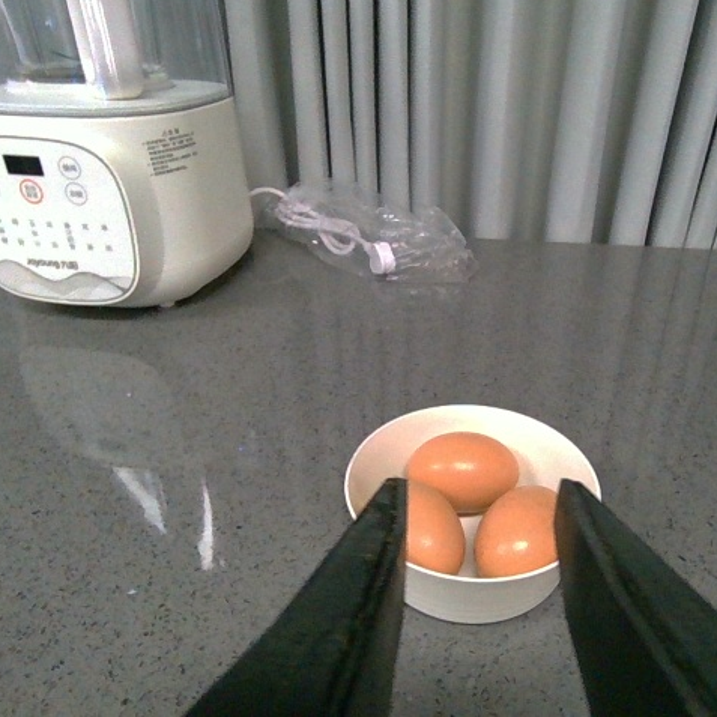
To be level with the white bowl at [471, 600], the gripper must still advance 8.9cm.
Seen from the wrist camera, the white bowl at [471, 600] is offset from the fingertips by 1.2cm right.
